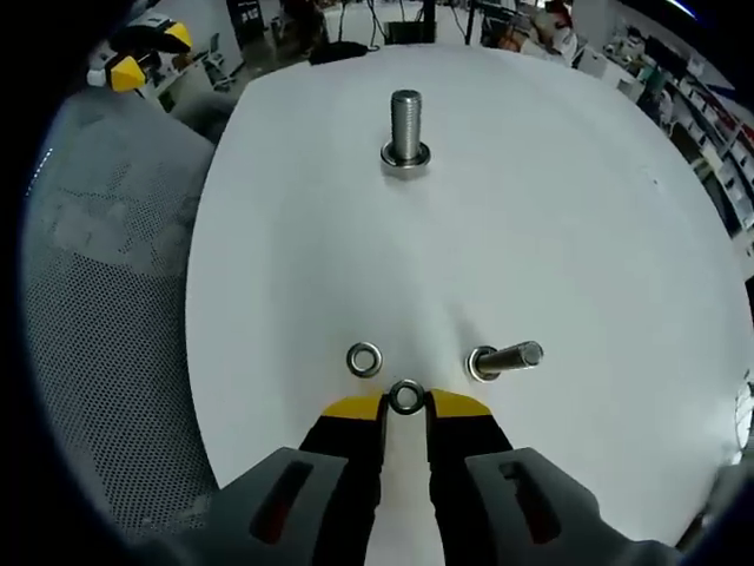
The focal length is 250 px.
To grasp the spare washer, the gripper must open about 1.9 centimetres.
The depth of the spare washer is 13.1 centimetres.
